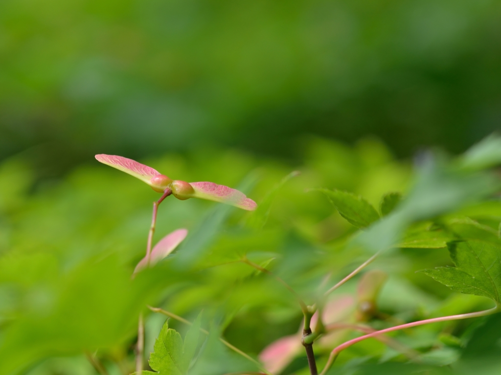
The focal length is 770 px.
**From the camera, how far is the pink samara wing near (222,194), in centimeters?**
Maybe 16.1 cm.

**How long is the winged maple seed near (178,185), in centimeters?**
It's about 3.6 cm long.

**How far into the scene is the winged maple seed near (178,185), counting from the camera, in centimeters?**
Close to 16.5 cm.

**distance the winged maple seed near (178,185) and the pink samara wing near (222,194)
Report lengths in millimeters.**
Around 11 mm, point to point.

